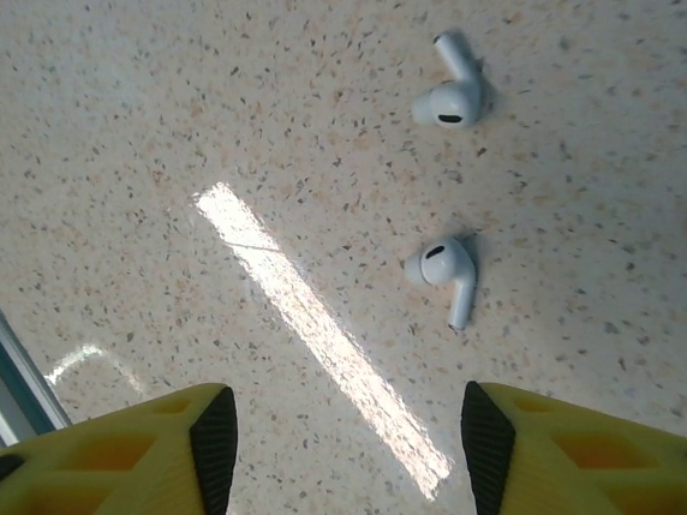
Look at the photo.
Where's the white earbud located at (450, 106) relative to you, gripper frame, all three ways? A rough figure will do. Tell me briefly.
It needs 3 cm to the right, 4 cm up and 8 cm forward.
